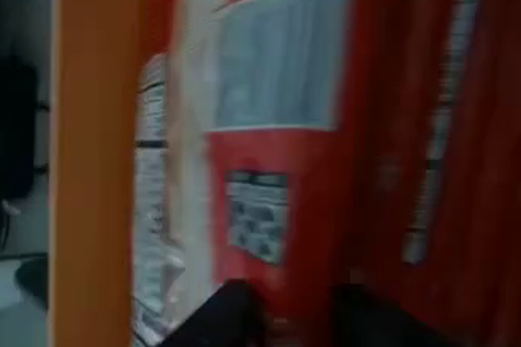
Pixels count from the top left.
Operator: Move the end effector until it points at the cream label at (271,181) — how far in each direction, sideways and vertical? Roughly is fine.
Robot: 1 cm to the left and 3 cm up, roughly.
